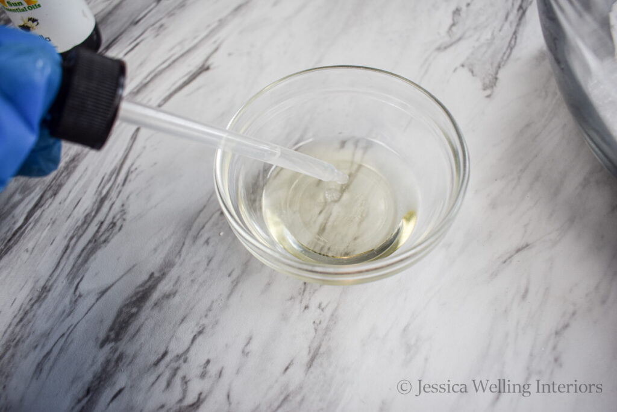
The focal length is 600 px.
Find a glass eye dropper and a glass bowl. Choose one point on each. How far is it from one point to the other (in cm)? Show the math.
Glass eye dropper: pixel (108, 105), depth ≈ 14.6 cm
Glass bowl: pixel (386, 148), depth ≈ 22.5 cm
Offset across the image ≈ 7.8 cm
Depth offset = 22.5 - 14.6 = 7.9 cm
Total distance = √(offset across the image² + depth offset²) = √(7.8² + 7.9²) = 11.1 cm
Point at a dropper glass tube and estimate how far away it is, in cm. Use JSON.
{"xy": [229, 142], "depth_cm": 18.3}
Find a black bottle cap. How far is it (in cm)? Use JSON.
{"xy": [86, 98], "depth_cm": 14.5}
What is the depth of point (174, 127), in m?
0.172
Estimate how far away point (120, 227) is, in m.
0.216
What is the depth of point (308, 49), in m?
0.250
